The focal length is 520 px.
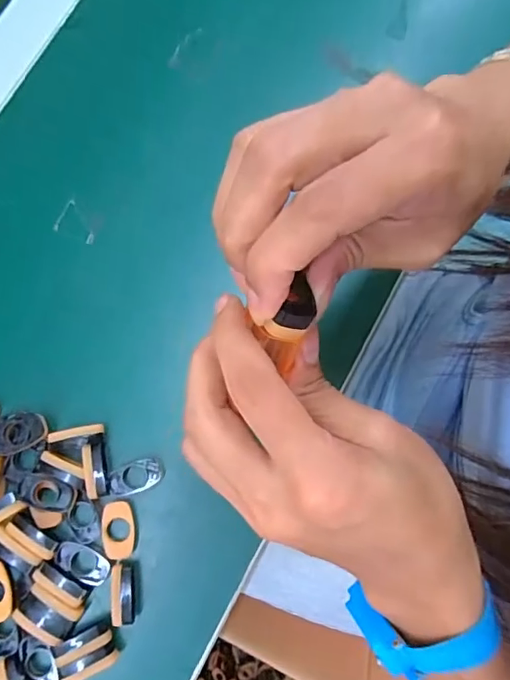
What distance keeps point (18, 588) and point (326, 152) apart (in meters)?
0.286

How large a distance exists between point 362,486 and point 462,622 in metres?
0.085

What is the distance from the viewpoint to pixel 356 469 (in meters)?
0.169

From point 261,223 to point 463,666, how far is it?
0.193 meters

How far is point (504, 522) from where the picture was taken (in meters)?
0.221

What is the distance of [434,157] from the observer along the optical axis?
6.23 inches

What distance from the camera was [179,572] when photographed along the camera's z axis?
31.1cm

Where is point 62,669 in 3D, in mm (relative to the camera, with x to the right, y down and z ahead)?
(-106, 183, 276)

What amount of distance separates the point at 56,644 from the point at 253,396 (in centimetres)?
21.8

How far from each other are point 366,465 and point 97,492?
0.621 feet

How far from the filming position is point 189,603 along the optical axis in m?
0.307

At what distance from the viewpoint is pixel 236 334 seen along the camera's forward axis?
7.05 inches

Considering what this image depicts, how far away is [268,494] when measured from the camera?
6.97 inches

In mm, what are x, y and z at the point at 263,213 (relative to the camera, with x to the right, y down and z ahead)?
(2, -37, 159)

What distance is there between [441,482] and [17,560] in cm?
23.6

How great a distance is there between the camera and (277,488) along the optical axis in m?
0.176

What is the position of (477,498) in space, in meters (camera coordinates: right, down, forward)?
(0.100, 0.073, 0.236)

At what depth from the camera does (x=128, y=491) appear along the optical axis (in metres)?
0.309
